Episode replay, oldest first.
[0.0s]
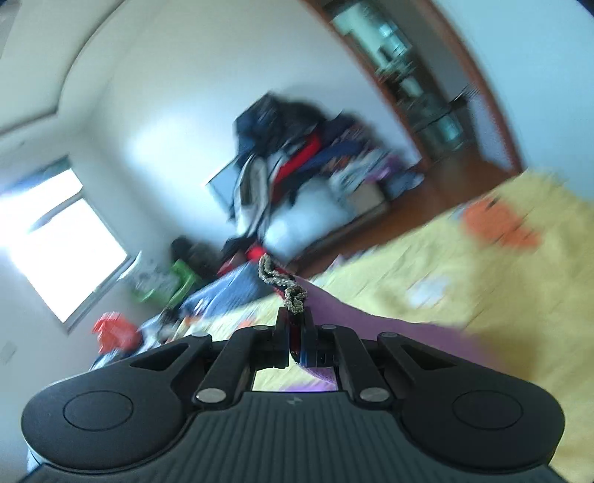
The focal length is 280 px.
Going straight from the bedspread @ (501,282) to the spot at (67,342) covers 2.69 m.
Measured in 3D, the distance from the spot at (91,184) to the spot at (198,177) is 1.33 m.
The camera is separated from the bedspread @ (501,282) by 0.28 m.
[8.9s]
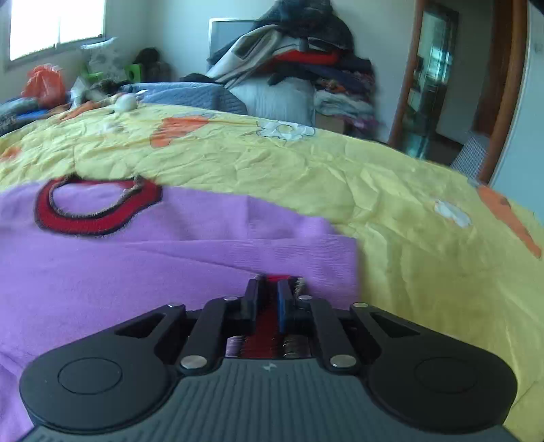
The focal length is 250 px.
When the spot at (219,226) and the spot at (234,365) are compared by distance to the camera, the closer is the spot at (234,365).
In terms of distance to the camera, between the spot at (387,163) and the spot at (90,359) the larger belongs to the spot at (387,163).
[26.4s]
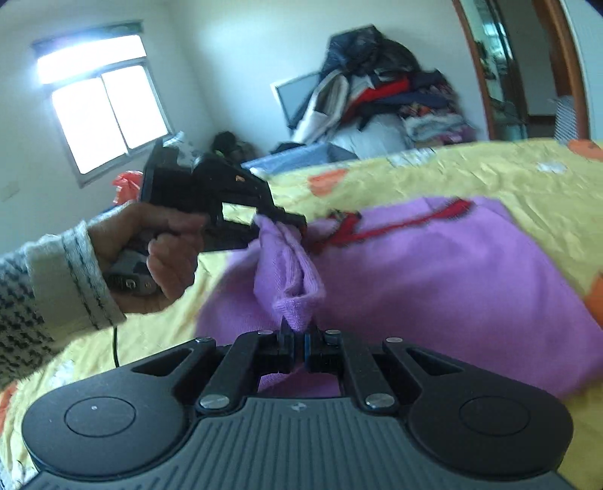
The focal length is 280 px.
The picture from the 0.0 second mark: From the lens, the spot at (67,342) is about 1.67 m away.
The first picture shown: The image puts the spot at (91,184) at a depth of 2.43 m.
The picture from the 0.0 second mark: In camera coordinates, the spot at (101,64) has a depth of 1.77 m.
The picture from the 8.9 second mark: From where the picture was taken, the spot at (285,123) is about 0.44 m away.
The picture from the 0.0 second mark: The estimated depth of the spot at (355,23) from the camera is 2.60 m.
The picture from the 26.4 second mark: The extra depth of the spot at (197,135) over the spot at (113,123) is 0.76 m.
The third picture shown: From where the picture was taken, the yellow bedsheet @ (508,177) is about 0.31 m away.
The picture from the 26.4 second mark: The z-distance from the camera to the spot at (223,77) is 2.47 m.
